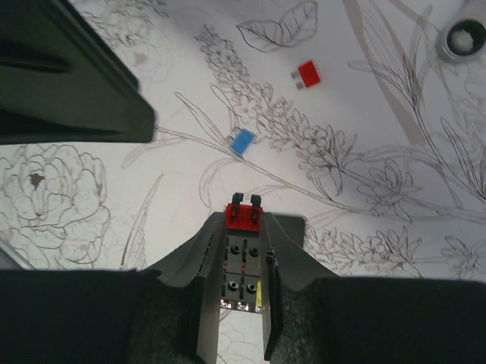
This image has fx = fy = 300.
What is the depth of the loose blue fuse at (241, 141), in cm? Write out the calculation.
Actual size ≈ 2.0 cm
Edges: (234, 151), (249, 132)
Size in the image = √((249 − 234)² + (151 − 132)²) = 24 px
Distance from the camera = focal length × actual size / size in the image = 300 × 2.0 / 24 = 25.0 cm
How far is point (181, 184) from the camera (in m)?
0.263
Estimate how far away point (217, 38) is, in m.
0.251
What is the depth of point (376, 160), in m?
0.237
